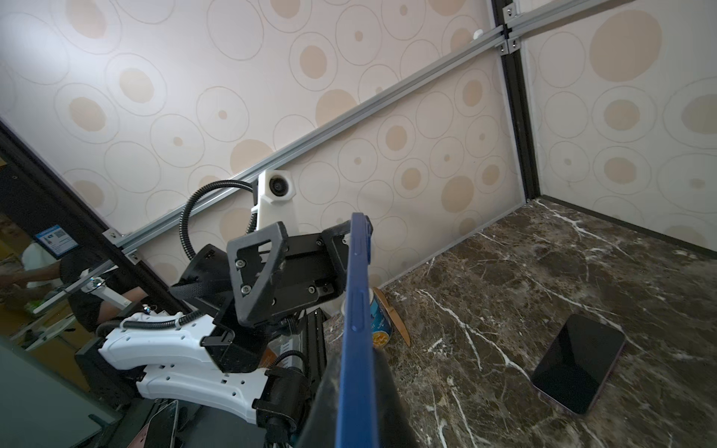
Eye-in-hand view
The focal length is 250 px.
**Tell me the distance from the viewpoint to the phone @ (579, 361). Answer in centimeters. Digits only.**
37.7

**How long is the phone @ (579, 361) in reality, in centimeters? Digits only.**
14.5

